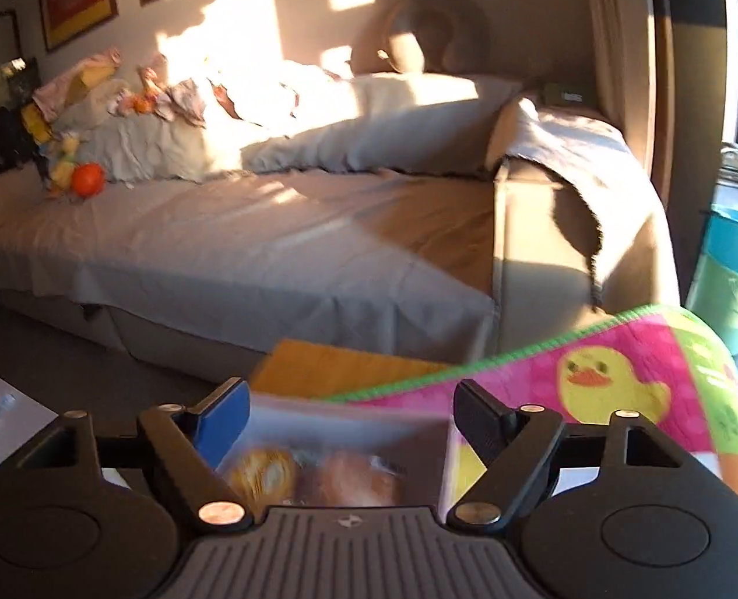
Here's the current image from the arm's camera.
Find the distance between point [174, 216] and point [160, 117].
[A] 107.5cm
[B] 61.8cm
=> [B]
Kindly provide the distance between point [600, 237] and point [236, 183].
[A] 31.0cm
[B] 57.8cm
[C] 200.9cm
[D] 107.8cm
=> [D]
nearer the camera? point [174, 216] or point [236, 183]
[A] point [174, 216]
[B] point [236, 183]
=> [A]
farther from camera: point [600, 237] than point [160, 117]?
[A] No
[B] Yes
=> [A]
